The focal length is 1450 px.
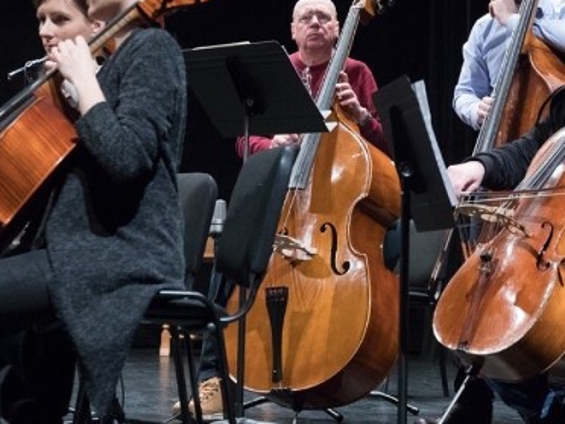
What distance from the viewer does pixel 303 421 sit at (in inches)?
203

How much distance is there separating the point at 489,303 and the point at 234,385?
102 cm

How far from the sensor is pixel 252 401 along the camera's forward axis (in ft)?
16.9

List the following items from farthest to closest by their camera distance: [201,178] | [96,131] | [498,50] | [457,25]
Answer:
[457,25] → [498,50] → [201,178] → [96,131]

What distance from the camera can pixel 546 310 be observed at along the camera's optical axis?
3510 mm

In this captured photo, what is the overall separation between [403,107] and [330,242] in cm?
114

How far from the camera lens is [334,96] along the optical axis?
4.57 m

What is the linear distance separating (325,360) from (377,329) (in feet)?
0.59

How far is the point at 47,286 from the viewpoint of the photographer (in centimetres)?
296

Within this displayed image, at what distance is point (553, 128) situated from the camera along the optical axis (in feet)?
13.5

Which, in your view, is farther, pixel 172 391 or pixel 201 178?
pixel 172 391

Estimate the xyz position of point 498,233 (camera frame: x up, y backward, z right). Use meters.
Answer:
(-0.05, -3.70, 0.55)

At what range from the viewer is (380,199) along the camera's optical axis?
4379 mm

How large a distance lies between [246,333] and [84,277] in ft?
5.06

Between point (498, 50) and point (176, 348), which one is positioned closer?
point (176, 348)

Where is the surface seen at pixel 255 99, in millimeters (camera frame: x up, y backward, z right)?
(312, -4036, -74)

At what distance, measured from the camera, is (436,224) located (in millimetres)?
3363

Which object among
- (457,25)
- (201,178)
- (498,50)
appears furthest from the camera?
(457,25)

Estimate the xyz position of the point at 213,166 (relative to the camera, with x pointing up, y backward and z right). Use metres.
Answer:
(0.26, -8.25, -0.39)

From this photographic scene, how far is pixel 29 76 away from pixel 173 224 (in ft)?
4.76

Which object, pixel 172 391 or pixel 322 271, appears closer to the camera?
pixel 322 271

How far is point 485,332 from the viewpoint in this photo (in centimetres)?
355

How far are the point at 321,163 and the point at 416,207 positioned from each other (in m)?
1.10
